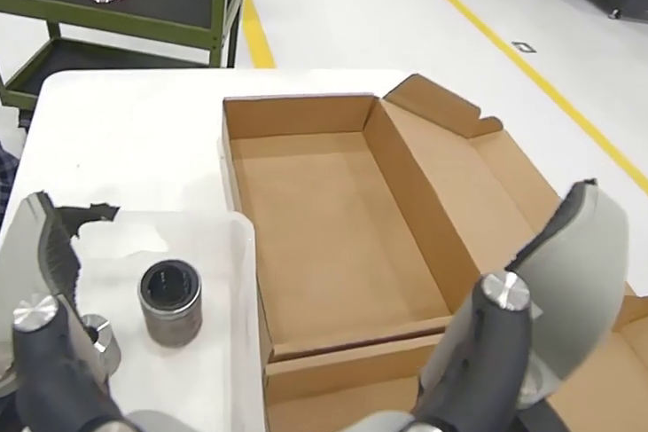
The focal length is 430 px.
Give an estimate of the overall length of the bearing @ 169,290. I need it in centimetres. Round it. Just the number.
8

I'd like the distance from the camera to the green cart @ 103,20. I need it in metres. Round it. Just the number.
1.02

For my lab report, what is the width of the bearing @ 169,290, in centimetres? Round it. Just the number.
5

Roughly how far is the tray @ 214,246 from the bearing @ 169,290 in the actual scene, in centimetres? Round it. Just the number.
5

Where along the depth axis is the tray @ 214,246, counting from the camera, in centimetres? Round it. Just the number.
39

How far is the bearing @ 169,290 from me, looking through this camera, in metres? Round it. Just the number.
0.36

